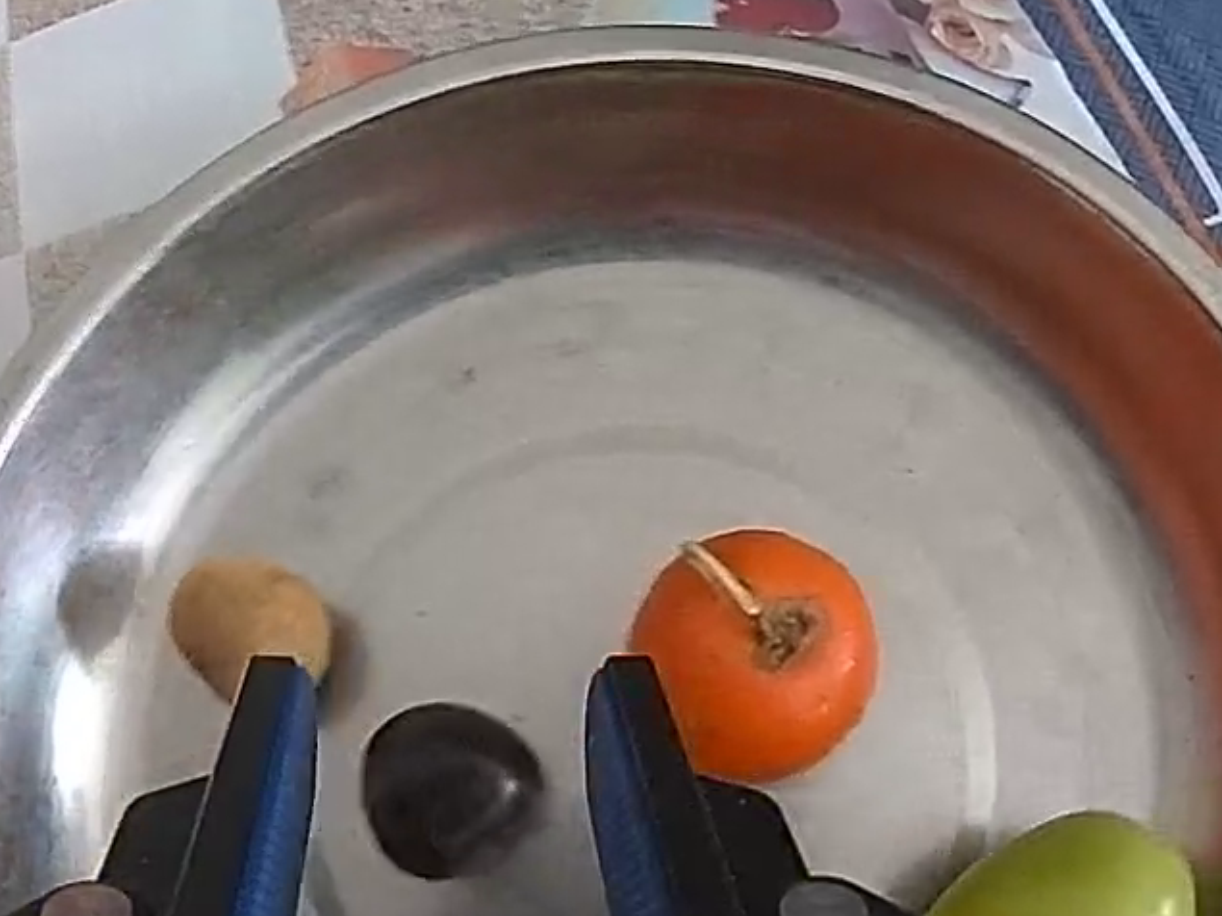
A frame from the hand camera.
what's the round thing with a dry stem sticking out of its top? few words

an orange fruit or vegetable

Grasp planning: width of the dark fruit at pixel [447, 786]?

27 mm

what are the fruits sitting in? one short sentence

They're sitting in a wide, shiny metal bowl.

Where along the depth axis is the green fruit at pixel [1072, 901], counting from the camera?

126 mm

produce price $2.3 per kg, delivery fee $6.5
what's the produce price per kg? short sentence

The produce price is $2.3 per kg.

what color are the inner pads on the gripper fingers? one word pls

Blue

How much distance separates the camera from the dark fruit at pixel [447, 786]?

164 mm

